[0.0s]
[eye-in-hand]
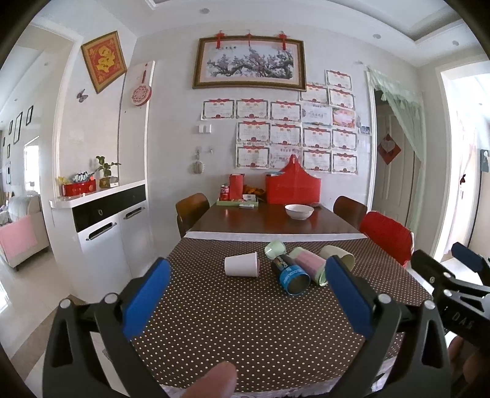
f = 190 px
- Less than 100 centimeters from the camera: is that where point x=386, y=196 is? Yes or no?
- No.
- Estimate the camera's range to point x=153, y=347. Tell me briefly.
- That's 24.3 centimeters.
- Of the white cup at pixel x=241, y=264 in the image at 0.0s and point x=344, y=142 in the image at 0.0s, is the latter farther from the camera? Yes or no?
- Yes.
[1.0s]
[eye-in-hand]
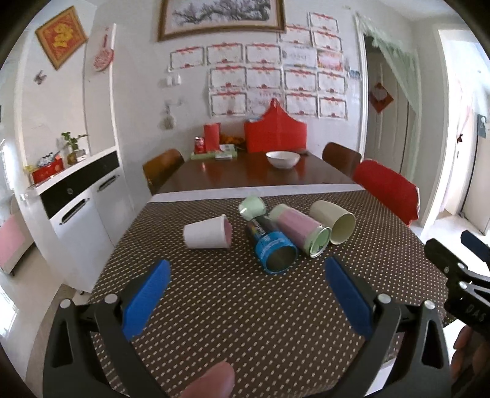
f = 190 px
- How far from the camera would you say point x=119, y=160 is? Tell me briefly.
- Approximately 133.4 centimeters.
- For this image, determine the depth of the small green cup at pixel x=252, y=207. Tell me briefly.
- The depth is 47.7 centimeters.
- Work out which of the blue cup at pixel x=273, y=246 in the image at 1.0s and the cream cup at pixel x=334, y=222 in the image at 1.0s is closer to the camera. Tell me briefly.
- the blue cup
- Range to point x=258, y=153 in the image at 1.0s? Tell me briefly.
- Its depth is about 119.4 centimeters.
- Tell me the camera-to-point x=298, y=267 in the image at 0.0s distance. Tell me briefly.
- I'd say 44.5 centimeters.
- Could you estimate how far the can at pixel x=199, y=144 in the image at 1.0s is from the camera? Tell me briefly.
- Depth: 120.1 centimeters.
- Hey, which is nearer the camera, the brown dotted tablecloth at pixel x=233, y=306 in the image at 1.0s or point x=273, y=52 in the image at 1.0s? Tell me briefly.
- The brown dotted tablecloth at pixel x=233, y=306 in the image at 1.0s is closest.
